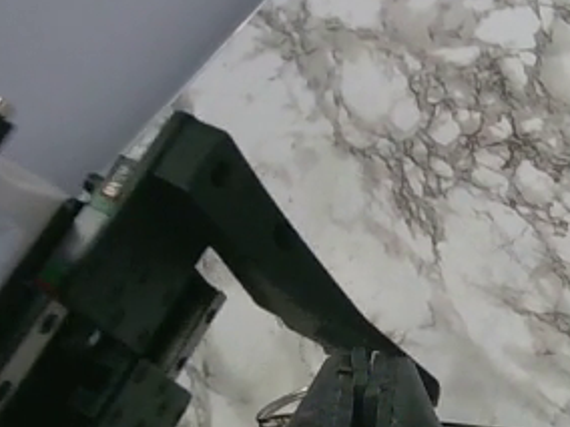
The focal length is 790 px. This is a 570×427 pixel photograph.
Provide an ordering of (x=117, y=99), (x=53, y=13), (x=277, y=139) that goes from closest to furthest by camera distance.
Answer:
(x=277, y=139), (x=53, y=13), (x=117, y=99)

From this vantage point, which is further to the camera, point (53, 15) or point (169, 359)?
point (53, 15)

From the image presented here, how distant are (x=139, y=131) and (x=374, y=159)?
345mm

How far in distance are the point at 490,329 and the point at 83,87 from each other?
51.4 centimetres

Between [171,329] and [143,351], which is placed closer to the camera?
[143,351]

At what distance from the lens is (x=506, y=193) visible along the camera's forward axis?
1.732 feet

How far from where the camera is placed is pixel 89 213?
21.5 cm

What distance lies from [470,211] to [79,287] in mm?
376

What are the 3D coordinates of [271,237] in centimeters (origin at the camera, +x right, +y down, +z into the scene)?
(-0.3, 0.7, 23.4)

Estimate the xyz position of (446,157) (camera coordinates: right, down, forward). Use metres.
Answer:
(0.119, -0.041, 0.575)

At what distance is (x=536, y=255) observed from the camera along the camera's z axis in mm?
492

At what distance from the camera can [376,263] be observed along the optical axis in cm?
56.6

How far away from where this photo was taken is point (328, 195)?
62.6 cm

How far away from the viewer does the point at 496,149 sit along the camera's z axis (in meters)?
0.551

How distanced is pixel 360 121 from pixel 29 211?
475 millimetres

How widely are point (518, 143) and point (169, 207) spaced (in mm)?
375

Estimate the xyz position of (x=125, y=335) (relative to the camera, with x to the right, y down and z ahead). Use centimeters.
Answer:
(-4.5, 3.5, 23.3)

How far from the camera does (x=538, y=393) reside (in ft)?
1.468

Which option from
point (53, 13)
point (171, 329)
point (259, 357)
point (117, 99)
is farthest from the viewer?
point (117, 99)

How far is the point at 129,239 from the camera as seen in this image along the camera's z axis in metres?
0.219

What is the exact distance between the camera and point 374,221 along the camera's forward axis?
1.923ft

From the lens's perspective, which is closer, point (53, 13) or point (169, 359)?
point (169, 359)

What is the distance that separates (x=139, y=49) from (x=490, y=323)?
500mm
